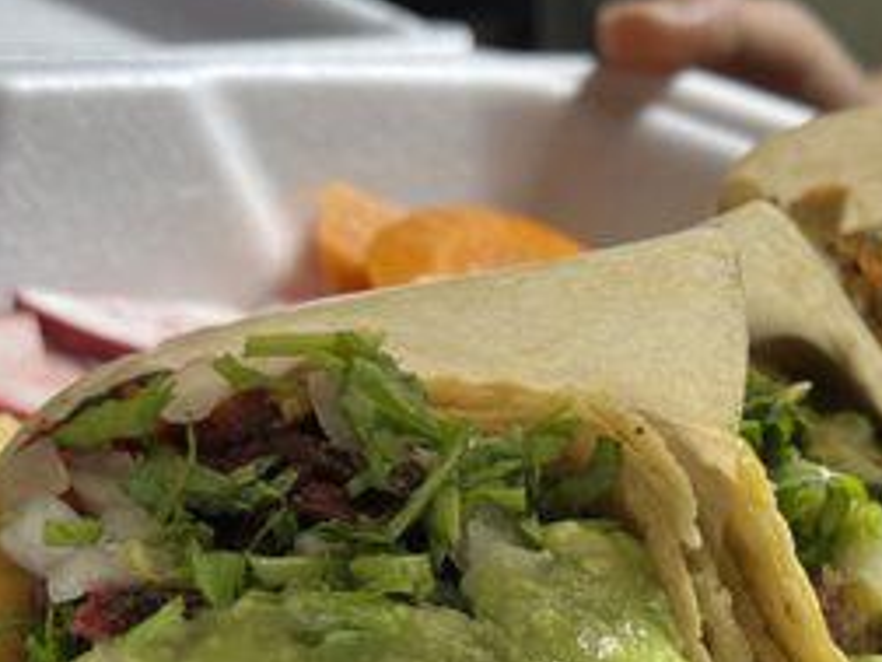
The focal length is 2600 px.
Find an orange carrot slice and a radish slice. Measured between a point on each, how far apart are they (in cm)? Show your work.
Orange carrot slice: pixel (460, 243), depth ≈ 42.4 cm
Radish slice: pixel (117, 320), depth ≈ 39.9 cm
Offset in the image plane ≈ 5.4 cm
Depth offset = 42.4 - 39.9 = 2.5 cm
Distance = √(offset in the image plane² + depth offset²) = √(5.4² + 2.5²) = 6.0 cm
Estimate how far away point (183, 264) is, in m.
0.43
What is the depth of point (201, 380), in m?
0.28
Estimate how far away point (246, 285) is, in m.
0.44
